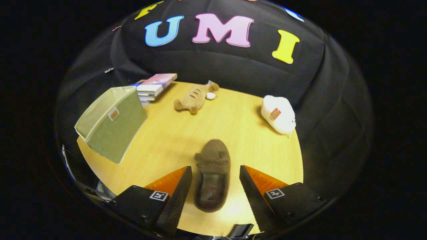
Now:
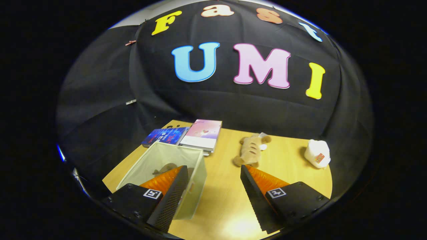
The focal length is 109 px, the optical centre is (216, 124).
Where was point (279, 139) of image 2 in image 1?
[235, 94]
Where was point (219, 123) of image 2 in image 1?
[172, 75]
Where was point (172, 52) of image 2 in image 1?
[146, 27]
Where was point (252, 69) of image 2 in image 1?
[210, 31]
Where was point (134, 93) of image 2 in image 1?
[112, 63]
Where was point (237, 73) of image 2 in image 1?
[195, 35]
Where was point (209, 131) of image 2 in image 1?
[160, 80]
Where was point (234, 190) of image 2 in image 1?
[166, 133]
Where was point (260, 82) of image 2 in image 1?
[217, 40]
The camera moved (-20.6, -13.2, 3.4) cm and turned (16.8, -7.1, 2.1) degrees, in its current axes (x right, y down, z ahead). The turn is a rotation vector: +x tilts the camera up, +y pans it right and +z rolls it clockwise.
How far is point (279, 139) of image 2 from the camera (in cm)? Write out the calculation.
Match in image 1: (235, 94)
Lens distortion: too large to triangulate
Depth by eye ≈ 59.7 cm
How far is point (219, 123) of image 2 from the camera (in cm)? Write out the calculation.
Match in image 1: (172, 75)
Lens distortion: too large to triangulate
Depth by eye ≈ 62.1 cm
